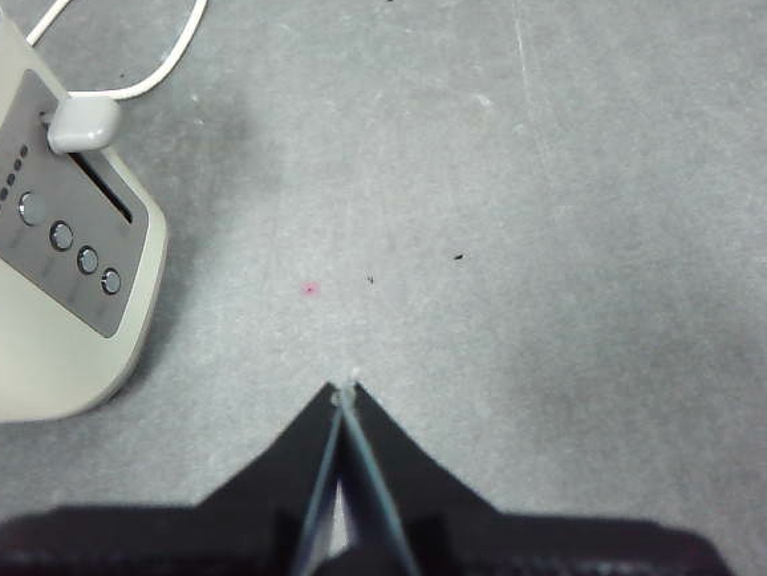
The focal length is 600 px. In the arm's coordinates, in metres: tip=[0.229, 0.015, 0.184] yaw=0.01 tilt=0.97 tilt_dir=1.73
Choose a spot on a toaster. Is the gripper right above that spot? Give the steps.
Toaster: pixel (43, 234)
Going straight down, the gripper lands at: (428, 538)
Offset right in the image ≈ -0.147 m
Offset up in the image ≈ 0.105 m
Image right, in the arm's axes = (cos(yaw), sin(yaw)) = (cos(0.01), sin(0.01)) = (1.000, 0.010)
Image up, in the arm's axes = (-sin(yaw), cos(yaw)) = (-0.010, 1.000)
Move = offset right * image right + offset up * image up = -0.147 * (1.000, 0.010) + 0.105 * (-0.010, 1.000) = (-0.148, 0.104) m
New position = tip + move = (0.229, 0.015) + (-0.148, 0.104) = (0.081, 0.119) m
Distance to move = sqrt((-0.148)^2 + 0.104^2) = 0.181 m
Lined up (within 0.02 m)? 0.181 >= 0.02, so no
